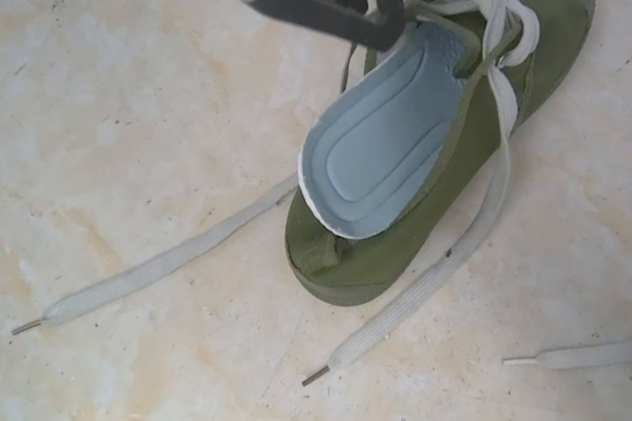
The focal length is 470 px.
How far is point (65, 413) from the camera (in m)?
0.270
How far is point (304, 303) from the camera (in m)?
0.282
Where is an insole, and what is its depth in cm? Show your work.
Location: (376, 140)
Endpoints: (319, 220), (458, 35)
Apparent size = sqrt((458 - 319)^2 + (220 - 35)^2) = 231 px
Actual size: about 11.4 cm
Distance from the camera = focal length * actual size / apparent size = 470 * 11.4 / 231 = 23.2 cm
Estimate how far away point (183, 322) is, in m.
0.281
